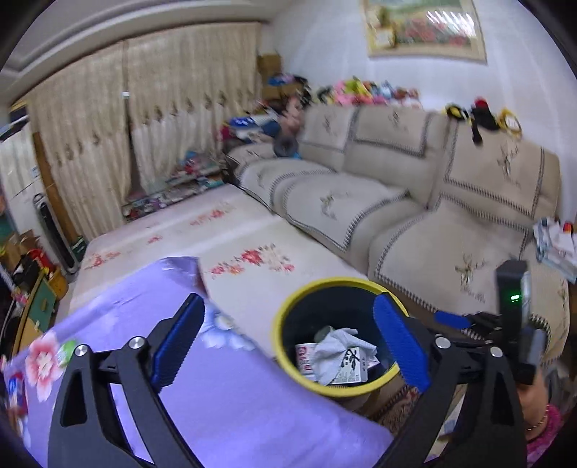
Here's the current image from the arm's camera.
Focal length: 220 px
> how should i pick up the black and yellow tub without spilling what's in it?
grip it by opposite sides of the rim and keep it level as you lift.
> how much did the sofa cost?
can't tell the price from a photo
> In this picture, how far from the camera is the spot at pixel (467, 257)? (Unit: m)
Around 0.66 m
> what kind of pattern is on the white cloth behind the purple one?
it has red flowers printed on a plain white background.
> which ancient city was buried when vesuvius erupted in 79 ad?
pompeii was buried under ash and pumice in that eruption.
